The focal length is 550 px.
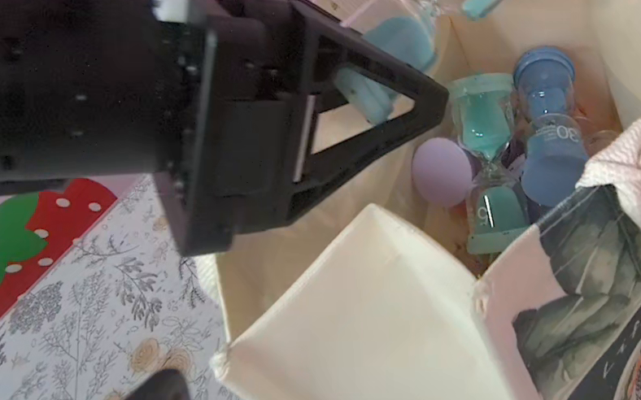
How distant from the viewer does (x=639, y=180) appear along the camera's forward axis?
0.506ft

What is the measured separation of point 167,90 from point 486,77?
21.2cm

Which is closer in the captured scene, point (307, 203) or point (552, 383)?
point (307, 203)

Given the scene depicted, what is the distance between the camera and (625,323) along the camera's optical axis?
234 mm

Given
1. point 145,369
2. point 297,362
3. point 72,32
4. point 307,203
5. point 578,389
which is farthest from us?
point 145,369

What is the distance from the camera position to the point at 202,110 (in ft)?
0.494

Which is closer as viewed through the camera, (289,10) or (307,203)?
(289,10)

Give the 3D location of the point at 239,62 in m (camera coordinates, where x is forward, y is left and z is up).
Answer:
(0.145, 0.020, 0.033)

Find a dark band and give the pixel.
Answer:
(604, 373)

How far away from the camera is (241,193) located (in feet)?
0.553

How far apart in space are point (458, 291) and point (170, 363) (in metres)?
0.421

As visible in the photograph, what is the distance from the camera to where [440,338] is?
211 mm

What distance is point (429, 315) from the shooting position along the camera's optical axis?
0.670ft

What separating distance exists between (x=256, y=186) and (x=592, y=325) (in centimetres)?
14.3

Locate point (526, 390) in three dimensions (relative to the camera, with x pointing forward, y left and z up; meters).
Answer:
(0.192, -0.072, -0.061)

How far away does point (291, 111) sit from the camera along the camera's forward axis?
0.527 ft

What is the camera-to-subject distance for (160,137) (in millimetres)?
163

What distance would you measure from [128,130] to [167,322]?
17.65 inches
